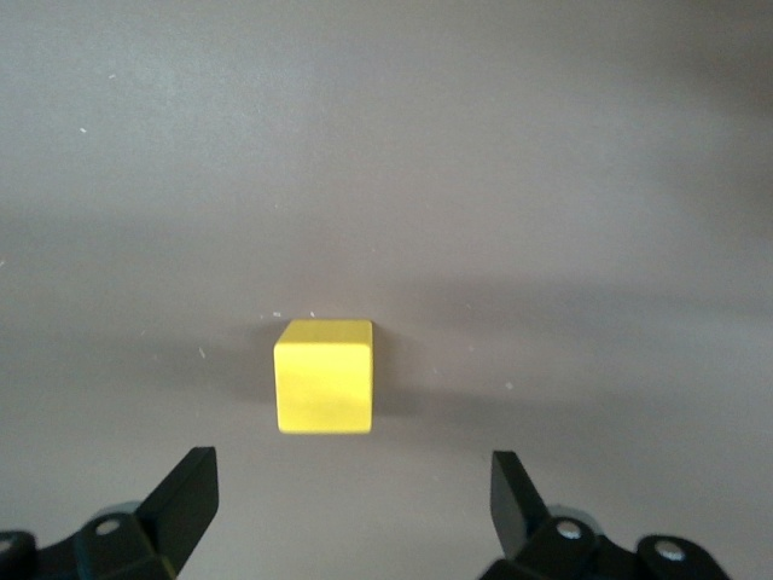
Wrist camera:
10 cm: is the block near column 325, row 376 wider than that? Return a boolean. False
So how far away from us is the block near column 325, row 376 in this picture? The camera is 24.4 cm from the block near column 325, row 376.
